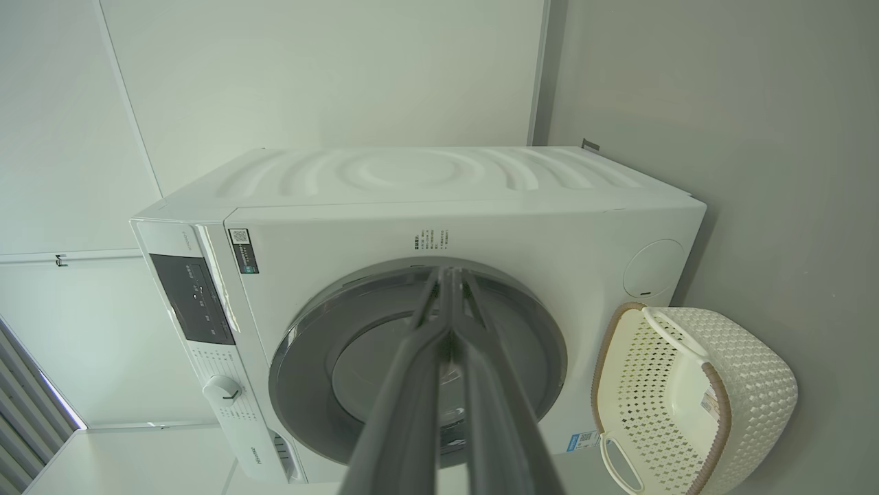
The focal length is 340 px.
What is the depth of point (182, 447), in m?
1.140
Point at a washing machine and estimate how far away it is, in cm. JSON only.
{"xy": [294, 246], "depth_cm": 41.7}
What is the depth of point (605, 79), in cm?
78.5
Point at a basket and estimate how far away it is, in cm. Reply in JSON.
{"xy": [694, 387], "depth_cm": 55.5}
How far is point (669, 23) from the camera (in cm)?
59.1
